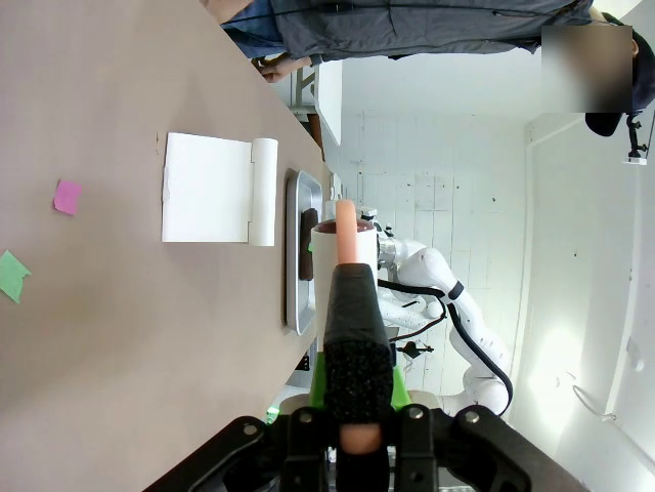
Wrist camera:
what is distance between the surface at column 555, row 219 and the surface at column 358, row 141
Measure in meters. 2.127 meters
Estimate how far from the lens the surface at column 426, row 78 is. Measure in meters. 3.029 meters
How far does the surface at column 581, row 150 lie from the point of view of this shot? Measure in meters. 2.426 meters
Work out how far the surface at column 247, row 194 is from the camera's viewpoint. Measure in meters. 0.359 meters
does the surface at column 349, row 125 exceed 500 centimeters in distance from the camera No
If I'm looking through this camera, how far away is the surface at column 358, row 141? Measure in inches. 149.4 inches
